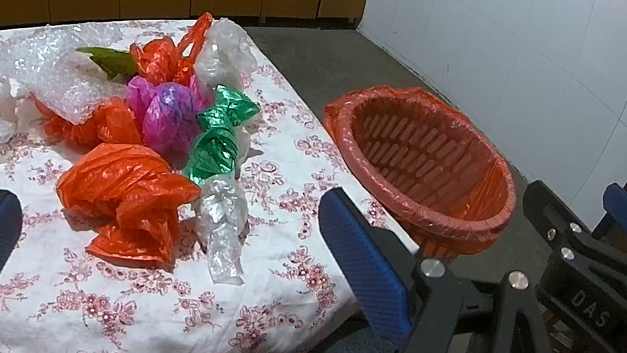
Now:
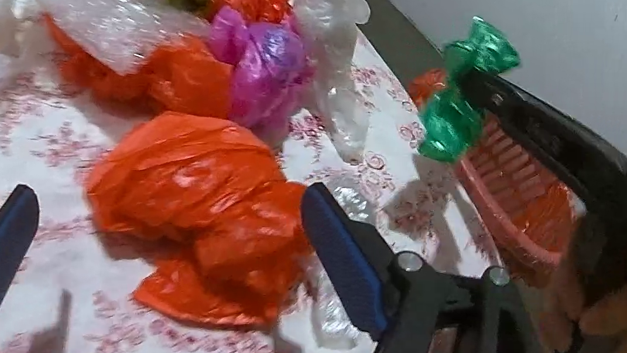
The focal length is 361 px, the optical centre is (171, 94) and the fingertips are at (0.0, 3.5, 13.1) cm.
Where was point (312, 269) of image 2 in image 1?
[201, 234]
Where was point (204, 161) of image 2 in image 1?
[116, 164]
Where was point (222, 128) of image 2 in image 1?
[130, 148]
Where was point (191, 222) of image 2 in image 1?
[110, 197]
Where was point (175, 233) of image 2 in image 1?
[107, 209]
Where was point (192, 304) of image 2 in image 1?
[117, 248]
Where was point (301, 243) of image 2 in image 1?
[168, 202]
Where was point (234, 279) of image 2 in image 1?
[137, 229]
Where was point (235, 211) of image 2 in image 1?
[131, 188]
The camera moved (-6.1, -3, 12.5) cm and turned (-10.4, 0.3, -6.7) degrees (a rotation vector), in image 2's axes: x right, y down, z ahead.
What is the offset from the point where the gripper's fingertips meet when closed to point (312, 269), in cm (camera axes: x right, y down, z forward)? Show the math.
Same point in image 1: (201, 234)
Lens distortion: too large to triangulate
Depth by eye ≈ 15.7 cm
Right of the camera ≈ 7.1 cm
Down from the camera ≈ 8.8 cm
From the fingertips = (right, down, depth) - fingertips = (7.1, 8.8, 15.7) - (0.0, 3.5, 13.1) = (7.1, 5.3, 2.6) cm
Would the fingertips close on that exact spot? no
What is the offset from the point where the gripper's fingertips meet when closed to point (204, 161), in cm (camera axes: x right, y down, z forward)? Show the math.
Same point in image 1: (116, 164)
Lens distortion: small
With the camera's turn undone = (116, 164) rotated by (10.4, -0.3, 6.7) degrees = (111, 91)
Disparity in x = 111 - 204 = -93 px
Pixels from centre = 111 - 171 = -60 px
Depth = (focal length × move right - pixels from centre × move ahead) / disparity = (361 × (-6.1) - (-60) × 12.5) / (-93) = (-2202.1 - (-750)) / (-93) = -1452.1 / (-93) = 15.6 cm
Right of the camera = (x - centre x) × depth / focal length = (204 - 171) × 15.6 / 361 = 1.4 cm
Down from the camera = (y - centre y) × depth / focal length = (161 - 94) × 15.6 / 361 = 2.9 cm
From the fingertips = (right, down, depth) - fingertips = (1.4, 2.9, 15.6) - (0.0, 3.5, 13.1) = (1.4, -0.6, 2.5) cm
Would the fingertips close on that exact spot? no
